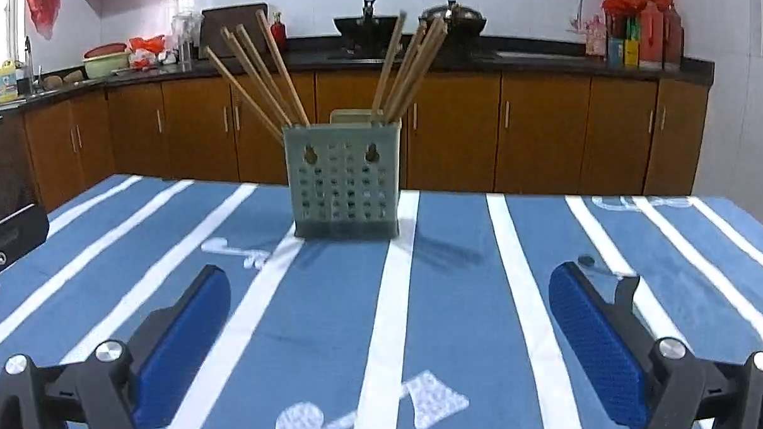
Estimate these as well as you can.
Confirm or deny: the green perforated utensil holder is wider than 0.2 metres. nope
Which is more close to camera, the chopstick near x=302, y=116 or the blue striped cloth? the blue striped cloth
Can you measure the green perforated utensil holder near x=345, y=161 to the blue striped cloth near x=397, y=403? 0.265 metres
